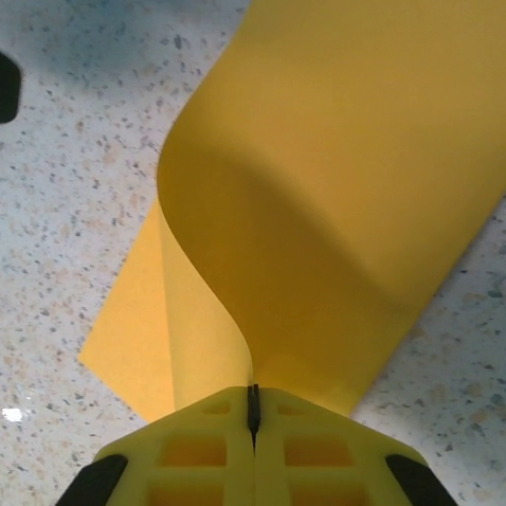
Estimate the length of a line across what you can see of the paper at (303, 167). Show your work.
Physical span ≈ 9.8 cm
Edges: (194, 93), (451, 267)
Apparent span = sqrt((451 - 194)^2 + (267 - 93)^2) = 310 px
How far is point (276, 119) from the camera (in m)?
0.13
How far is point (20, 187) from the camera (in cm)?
17.8
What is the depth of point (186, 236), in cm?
14.3
